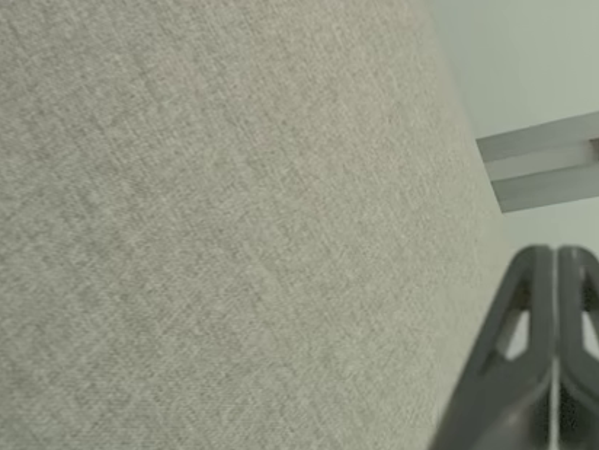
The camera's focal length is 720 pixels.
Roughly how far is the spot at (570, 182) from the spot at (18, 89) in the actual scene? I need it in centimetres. 66.8 cm
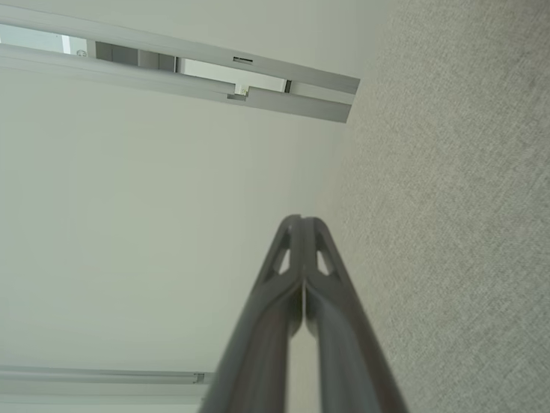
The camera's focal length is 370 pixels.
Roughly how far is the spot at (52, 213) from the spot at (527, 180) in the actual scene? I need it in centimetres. 91.8 cm
